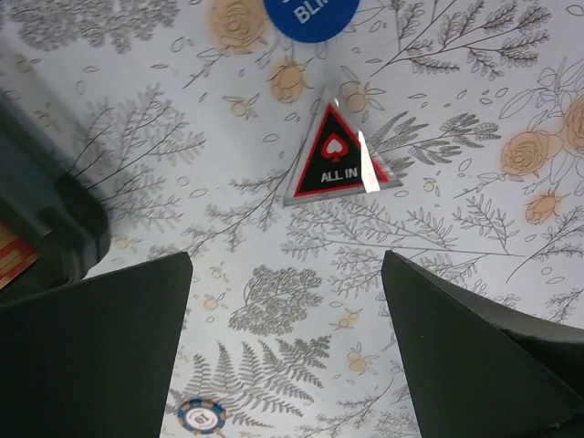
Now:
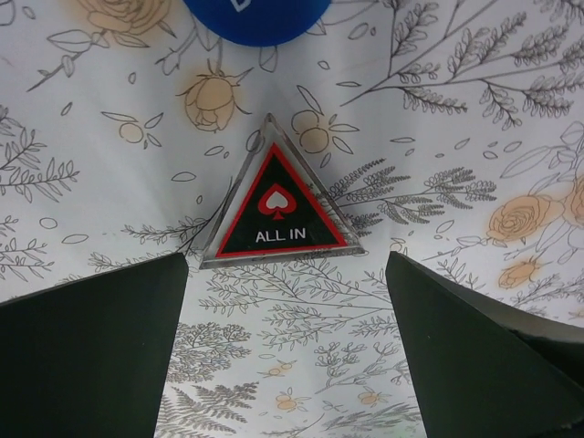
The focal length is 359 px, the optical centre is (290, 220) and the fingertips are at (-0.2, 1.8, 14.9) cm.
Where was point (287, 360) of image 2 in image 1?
[354, 309]
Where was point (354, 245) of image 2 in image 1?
[395, 181]
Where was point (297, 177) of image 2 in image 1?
[347, 128]
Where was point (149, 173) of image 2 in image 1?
[248, 137]
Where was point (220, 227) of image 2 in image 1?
[295, 172]
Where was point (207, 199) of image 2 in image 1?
[286, 154]
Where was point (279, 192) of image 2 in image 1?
[336, 139]
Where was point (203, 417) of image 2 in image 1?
[284, 379]
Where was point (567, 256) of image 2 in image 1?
[581, 188]
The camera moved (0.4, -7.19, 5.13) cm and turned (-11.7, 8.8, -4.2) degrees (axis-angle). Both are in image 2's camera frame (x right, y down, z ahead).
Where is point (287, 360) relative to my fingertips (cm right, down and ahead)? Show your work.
Match in image 1: (354, 309)
Lens distortion: small
Corrected for the turn = (354, 309) rotated by (11.7, -8.8, 4.2) degrees = (293, 235)
Parallax in y = 235 − 360 = -125 px
Pixels from centre = 235 − 220 = 15 px
Depth = (focal length × move down − pixels from centre × move ahead) / parallax = (359 × (-7.19) − 15 × 5.13) / (-125) = (-2581.21 − 76.95) / (-125) = -2658.16 / (-125) = 21.3 cm
Right of the camera = (x − centre x) × depth / focal length = (287 − 290) × 21.3 / 359 = -0.2 cm
Down from the camera = (y − centre y) × depth / focal length = (360 − 220) × 21.3 / 359 = 8.3 cm
Offset = (right, down, depth) − fingertips = (-0.2, 8.3, 21.3) − (-0.2, 1.8, 14.9) = (0.0, 6.5, 6.4) cm
Would closing now pinch that exact spot? no
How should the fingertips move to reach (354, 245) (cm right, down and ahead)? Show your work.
Match in image 1: (395, 181)
Lens distortion: small
Corrected for the turn = (395, 181) rotated by (11.7, -8.8, 4.2) degrees = (346, 113)
Parallax in y = 113 − 245 = -132 px
Pixels from centre = 113 − 220 = -107 px
Depth = (focal length × move down − pixels from centre × move ahead) / parallax = (359 × (-7.19) − (-107) × 5.13) / (-132) = (-2581.21 − (-548.91)) / (-132) = -2032.3 / (-132) = 15.4 cm
Right of the camera = (x − centre x) × depth / focal length = (354 − 290) × 15.4 / 359 = 2.7 cm
Down from the camera = (y − centre y) × depth / focal length = (245 − 220) × 15.4 / 359 = 1.1 cm
Offset = (right, down, depth) − fingertips = (2.7, 1.1, 15.4) − (-0.2, 1.8, 14.9) = (2.9, -0.7, 0.5) cm
Would closing now pinch that exact spot? maybe
